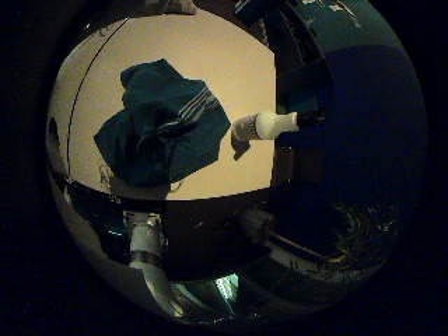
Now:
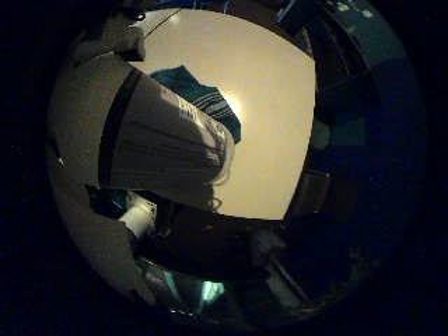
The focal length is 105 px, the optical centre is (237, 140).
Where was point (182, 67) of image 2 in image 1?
[163, 61]
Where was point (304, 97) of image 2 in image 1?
[267, 85]
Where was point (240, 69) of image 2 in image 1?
[215, 63]
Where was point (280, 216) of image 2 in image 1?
[267, 184]
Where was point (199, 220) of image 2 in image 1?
[188, 221]
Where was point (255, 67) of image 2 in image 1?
[227, 61]
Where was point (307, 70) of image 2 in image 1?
[268, 61]
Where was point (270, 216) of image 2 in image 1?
[261, 185]
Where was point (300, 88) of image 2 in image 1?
[263, 78]
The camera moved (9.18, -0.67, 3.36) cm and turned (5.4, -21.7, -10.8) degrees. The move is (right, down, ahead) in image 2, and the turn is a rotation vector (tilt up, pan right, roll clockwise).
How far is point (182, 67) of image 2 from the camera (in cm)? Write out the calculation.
Same point in image 1: (163, 61)
Lens distortion: too large to triangulate
Depth by eye ~ 25.3 cm
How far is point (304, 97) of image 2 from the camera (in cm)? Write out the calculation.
Same point in image 1: (267, 85)
Lens distortion: too large to triangulate
Depth by eye ~ 38.5 cm
